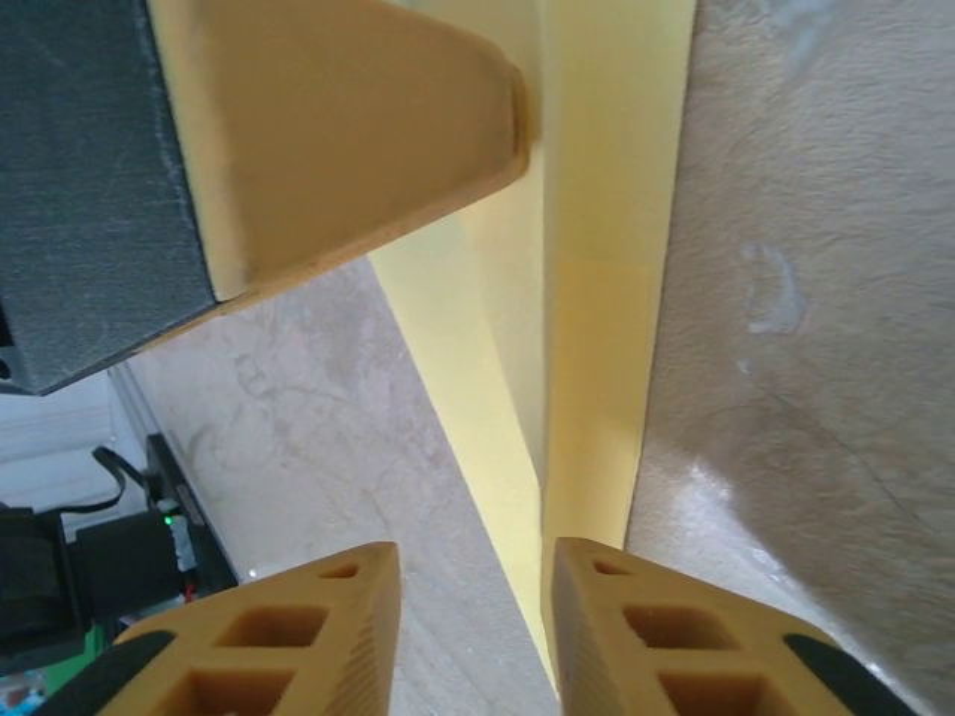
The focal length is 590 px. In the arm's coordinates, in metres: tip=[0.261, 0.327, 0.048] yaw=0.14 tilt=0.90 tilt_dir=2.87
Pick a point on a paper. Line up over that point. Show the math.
Paper: pixel (612, 299)
Going straight down, the gripper lands at: (614, 507)
Offset right in the picture ≈ 0.001 m
Offset up in the picture ≈ 0.041 m
Picture right, in the arm's axes = (cos(yaw), sin(yaw)) = (cos(0.14), sin(0.14)) = (0.990, 0.140)
Picture up, in the arm's axes = (-sin(yaw), cos(yaw)) = (-0.140, 0.990)
Move = offset right · picture right + offset up · picture up = 0.001 · (0.990, 0.140) + 0.041 · (-0.140, 0.990) = (-0.005, 0.041) m
Goal = tip + move = (0.261, 0.327) + (-0.005, 0.041) = (0.256, 0.368) m
Distance to move = √((-0.005)² + 0.041²) = 0.041 m
Lined up before moving (within 0.02 m)? 0.041 ≥ 0.02, so no
